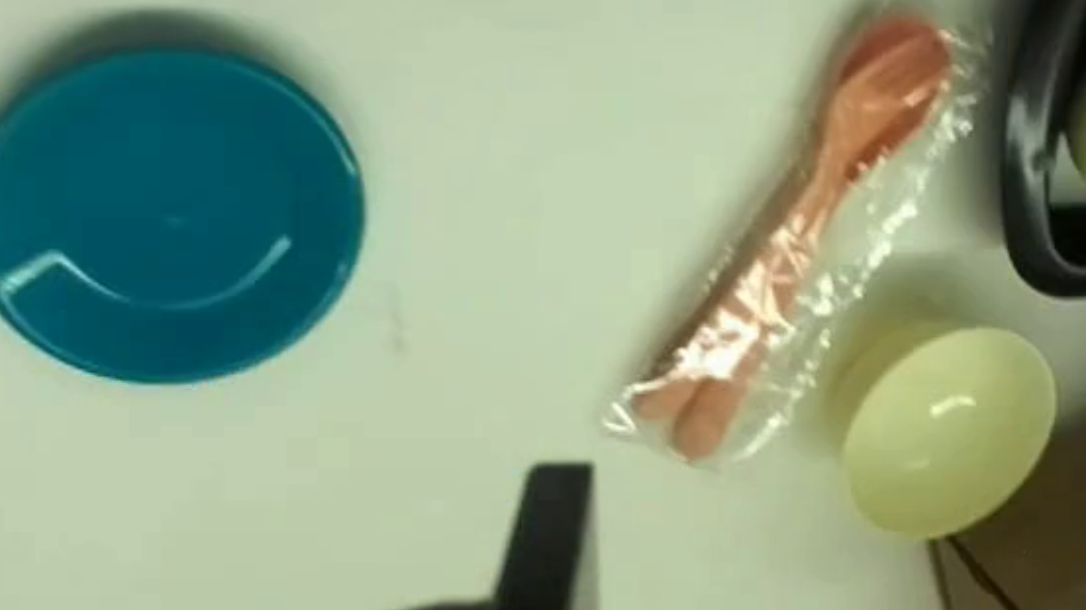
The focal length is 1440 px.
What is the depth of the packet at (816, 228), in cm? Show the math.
Physical size ≈ 16.6 cm
Opposite edges: (674, 454), (947, 23)
Apparent size = √((947 − 674)² + (454 − 23)²) = 510 px
Distance from the camera = focal length × physical size ÷ apparent size = 1440 × 16.6 ÷ 510 = 46.9 cm
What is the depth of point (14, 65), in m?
0.36
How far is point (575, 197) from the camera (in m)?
0.43
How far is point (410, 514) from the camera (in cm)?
46.1
